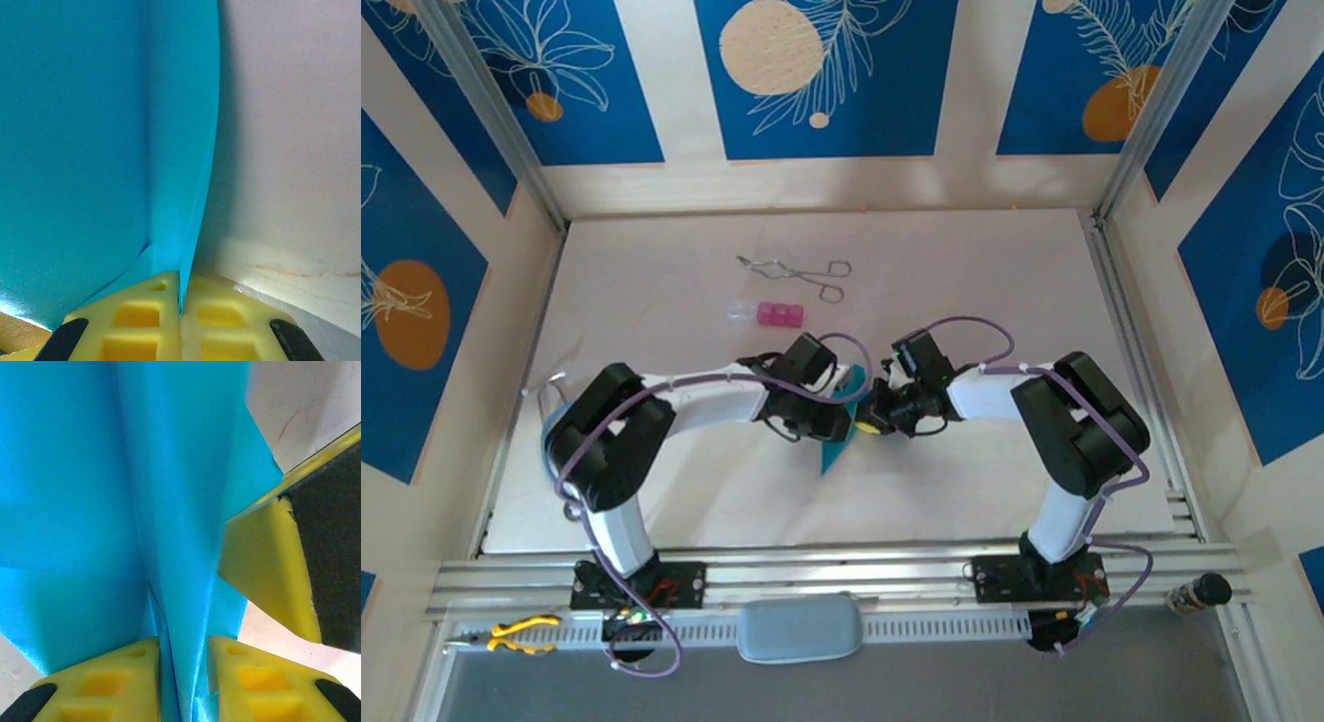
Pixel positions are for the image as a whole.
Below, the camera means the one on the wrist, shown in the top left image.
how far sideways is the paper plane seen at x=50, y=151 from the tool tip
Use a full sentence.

The off-center distance of the paper plane seen at x=50, y=151 from the gripper centerline is 34 millimetres to the left.

